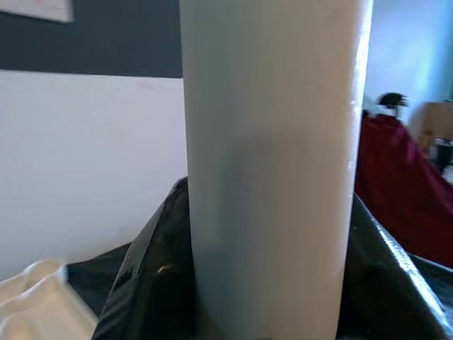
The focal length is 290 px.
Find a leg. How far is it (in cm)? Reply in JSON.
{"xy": [272, 162], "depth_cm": 5.4}
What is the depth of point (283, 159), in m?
0.05
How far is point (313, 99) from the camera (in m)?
0.05
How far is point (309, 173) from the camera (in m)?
0.05
